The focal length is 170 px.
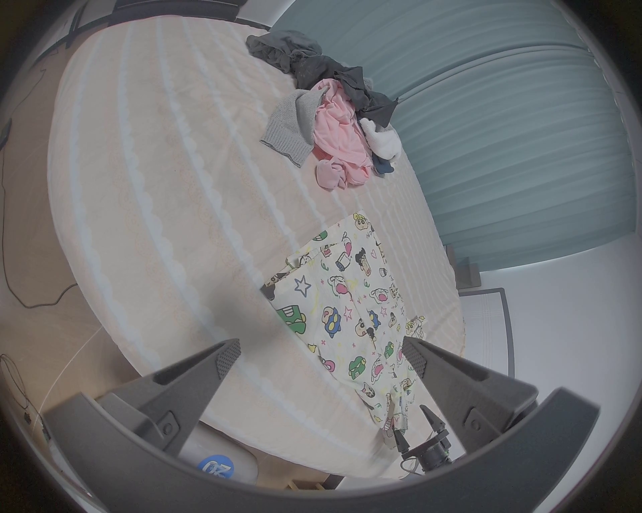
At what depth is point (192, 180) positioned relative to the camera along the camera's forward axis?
17.1 cm

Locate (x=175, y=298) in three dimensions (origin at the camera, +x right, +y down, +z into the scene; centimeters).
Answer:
(-15.0, 4.3, 14.3)

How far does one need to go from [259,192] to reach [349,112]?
0.265m

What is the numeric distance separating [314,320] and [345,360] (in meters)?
0.118

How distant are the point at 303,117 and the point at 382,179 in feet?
1.221

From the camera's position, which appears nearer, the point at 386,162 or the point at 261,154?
the point at 261,154

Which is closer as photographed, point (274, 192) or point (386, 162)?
point (274, 192)

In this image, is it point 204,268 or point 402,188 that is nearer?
point 204,268

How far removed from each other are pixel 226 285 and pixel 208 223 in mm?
76

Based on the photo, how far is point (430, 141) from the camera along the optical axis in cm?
105.3

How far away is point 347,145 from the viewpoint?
0.338 m

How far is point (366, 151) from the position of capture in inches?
16.47

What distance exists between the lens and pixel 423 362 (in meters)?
0.068

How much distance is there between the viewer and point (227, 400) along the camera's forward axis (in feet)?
0.494

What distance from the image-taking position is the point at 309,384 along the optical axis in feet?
0.740

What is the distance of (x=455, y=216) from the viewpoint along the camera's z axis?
1.263 metres

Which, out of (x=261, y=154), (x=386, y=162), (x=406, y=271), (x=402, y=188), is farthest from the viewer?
(x=402, y=188)

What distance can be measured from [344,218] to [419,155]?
1331 mm

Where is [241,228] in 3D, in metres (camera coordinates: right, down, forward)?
(-0.101, -0.036, 0.209)

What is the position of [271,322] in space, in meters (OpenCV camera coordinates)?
(-0.064, 0.085, 0.210)

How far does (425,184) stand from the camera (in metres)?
1.274

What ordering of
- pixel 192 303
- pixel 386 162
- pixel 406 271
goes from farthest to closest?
1. pixel 406 271
2. pixel 386 162
3. pixel 192 303

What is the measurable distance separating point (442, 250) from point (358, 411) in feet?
4.004
